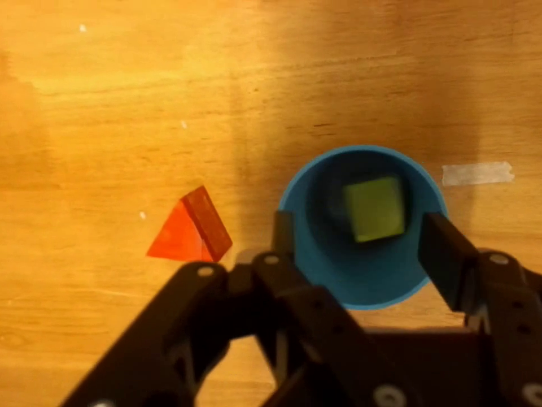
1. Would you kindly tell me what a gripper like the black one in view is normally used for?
Grasping and moving objects.
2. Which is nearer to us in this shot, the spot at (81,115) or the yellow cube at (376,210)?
yellow cube at (376,210)
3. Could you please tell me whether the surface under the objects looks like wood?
Yes, the surface has a visible wood grain.
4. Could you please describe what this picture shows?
A black robotic gripper is positioned around a blue round container holding a yellow-green block, with an orange-red wedge-shaped block beside it on a wooden surface.
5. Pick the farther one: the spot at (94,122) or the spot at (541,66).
spot at (94,122)
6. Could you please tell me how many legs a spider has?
A spider has eight legs.
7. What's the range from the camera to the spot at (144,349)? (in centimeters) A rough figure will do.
9
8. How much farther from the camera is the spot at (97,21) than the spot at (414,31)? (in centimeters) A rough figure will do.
4
